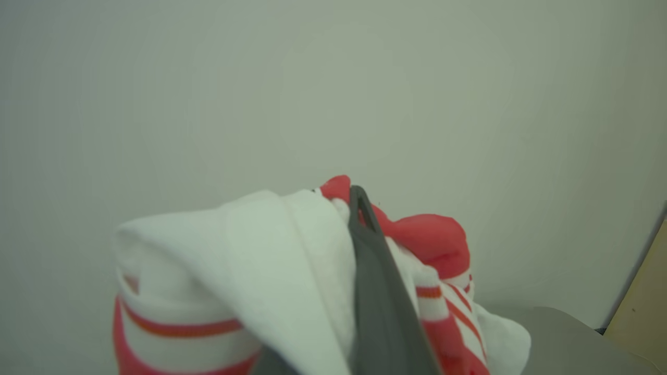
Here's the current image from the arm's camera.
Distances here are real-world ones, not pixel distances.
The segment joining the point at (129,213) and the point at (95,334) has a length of 9.9 inches.
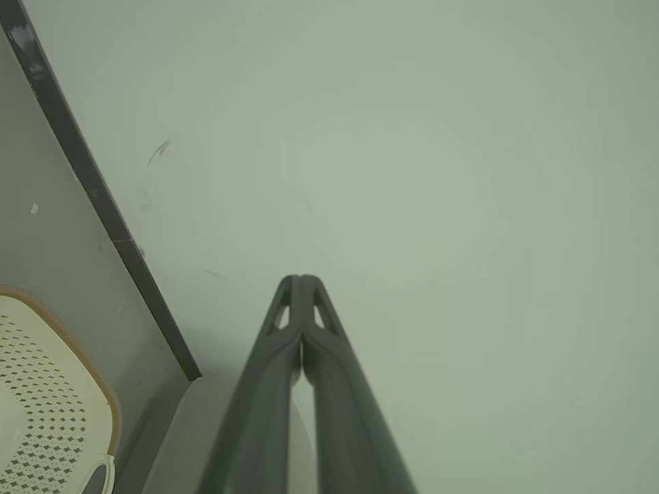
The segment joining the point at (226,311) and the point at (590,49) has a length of 27.7 inches.
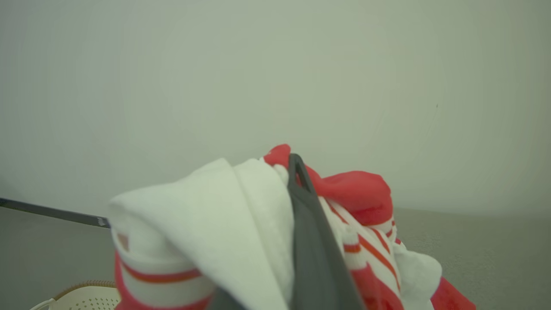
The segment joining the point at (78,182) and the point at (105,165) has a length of 4.5 inches.
